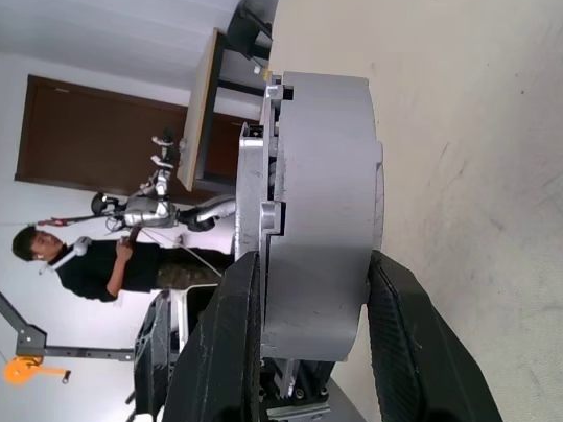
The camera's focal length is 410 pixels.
[request] How far away from the viewer does the point at column 533, row 76 sit?
[reply] Looks like 19.0 cm.
[request] How far away from the viewer does the point at column 369, row 284 sit?
[reply] Looks like 9.6 cm.
[request] How far away from the viewer does the point at column 439, row 342 sit?
[reply] Looks like 7.3 cm.
